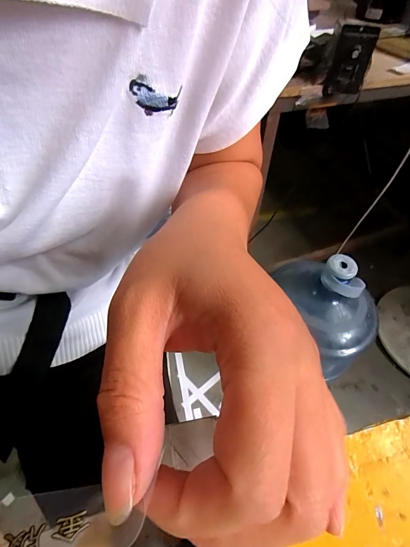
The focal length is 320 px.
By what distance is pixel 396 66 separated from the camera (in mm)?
639

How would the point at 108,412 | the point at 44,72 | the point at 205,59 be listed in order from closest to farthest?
the point at 108,412
the point at 44,72
the point at 205,59

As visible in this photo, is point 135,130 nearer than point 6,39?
No

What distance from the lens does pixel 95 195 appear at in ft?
0.734

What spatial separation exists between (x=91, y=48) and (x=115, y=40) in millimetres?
14

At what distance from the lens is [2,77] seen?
160 millimetres

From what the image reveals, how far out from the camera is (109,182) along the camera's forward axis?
8.64 inches

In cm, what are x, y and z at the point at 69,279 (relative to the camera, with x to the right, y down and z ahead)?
(-12.3, 0.6, 28.6)

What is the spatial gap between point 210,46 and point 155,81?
0.040m

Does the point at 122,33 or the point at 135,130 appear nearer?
the point at 122,33

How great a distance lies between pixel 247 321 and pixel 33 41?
0.171 m

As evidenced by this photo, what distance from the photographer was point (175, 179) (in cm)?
25.7

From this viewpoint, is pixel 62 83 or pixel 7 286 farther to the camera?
pixel 7 286

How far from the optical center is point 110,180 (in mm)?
219

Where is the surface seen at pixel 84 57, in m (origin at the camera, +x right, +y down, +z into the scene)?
(-0.065, -0.116, 0.170)

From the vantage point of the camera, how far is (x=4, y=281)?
0.864 ft

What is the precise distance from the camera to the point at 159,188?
262mm

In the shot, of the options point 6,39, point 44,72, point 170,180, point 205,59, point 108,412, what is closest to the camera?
point 108,412

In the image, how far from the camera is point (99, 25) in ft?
0.528

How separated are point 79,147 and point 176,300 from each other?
5.07 inches

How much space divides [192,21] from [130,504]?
21.8 centimetres

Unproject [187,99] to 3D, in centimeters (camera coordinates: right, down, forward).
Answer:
(-1.2, -11.7, 21.2)

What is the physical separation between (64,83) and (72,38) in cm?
2.3
